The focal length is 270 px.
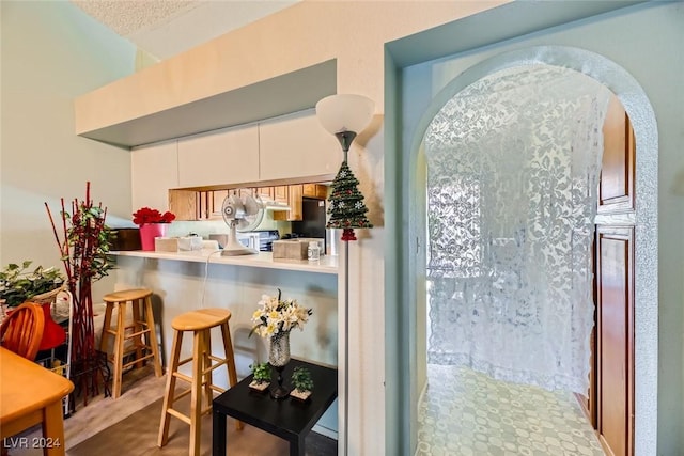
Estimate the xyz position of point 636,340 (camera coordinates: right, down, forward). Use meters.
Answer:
(1.12, 0.43, 1.04)

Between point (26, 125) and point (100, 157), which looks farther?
point (100, 157)

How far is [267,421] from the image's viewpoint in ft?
3.79

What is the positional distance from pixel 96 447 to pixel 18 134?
2078 mm

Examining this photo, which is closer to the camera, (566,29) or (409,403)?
(566,29)

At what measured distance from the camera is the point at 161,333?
2361 mm

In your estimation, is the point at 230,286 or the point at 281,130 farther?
the point at 230,286

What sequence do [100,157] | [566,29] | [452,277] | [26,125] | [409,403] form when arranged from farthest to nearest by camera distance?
[100,157] > [26,125] > [452,277] > [409,403] > [566,29]

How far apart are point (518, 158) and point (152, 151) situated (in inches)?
106

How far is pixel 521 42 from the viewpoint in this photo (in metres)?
1.06

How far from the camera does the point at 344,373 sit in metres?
1.23

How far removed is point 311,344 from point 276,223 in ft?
6.88

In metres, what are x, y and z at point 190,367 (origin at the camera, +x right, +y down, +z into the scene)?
(-1.22, 1.13, 2.21)

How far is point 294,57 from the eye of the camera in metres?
1.23

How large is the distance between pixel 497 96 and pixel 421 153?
49 cm

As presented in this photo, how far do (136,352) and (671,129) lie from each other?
11.4 feet

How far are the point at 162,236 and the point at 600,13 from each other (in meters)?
2.73

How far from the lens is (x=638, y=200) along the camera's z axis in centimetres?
106

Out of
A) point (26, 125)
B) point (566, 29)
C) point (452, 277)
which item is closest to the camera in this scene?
point (566, 29)

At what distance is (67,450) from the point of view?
60.1 inches

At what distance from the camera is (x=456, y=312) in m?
1.60

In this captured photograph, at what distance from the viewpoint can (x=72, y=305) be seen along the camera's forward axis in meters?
1.75

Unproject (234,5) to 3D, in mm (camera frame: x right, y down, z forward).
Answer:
(-758, -1569, 1940)
